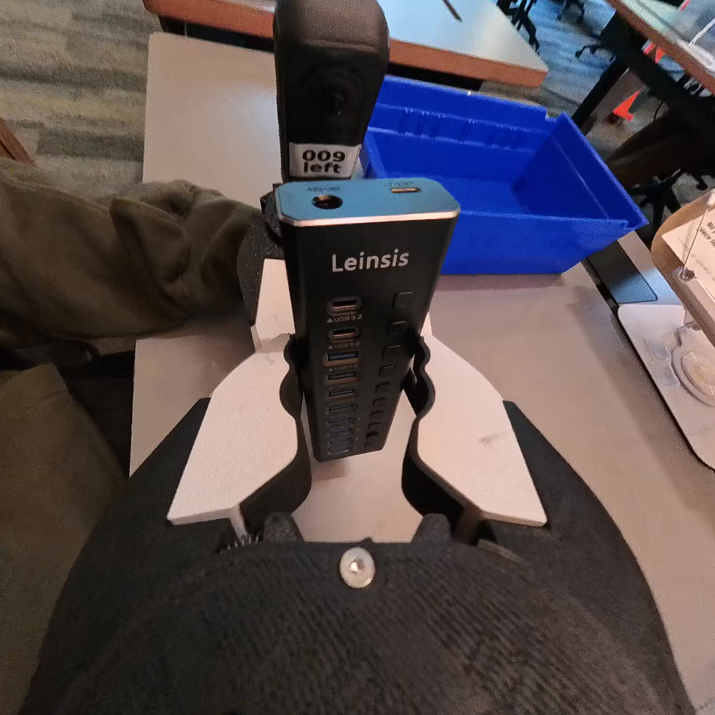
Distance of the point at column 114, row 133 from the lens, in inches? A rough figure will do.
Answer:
51 inches
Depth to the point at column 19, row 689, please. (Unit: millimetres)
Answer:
148 millimetres
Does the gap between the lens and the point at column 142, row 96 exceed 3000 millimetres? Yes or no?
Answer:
no
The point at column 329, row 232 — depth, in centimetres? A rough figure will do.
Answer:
8 centimetres
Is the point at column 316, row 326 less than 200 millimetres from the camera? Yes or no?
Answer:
yes
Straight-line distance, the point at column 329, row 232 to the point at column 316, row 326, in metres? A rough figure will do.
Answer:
0.03 metres
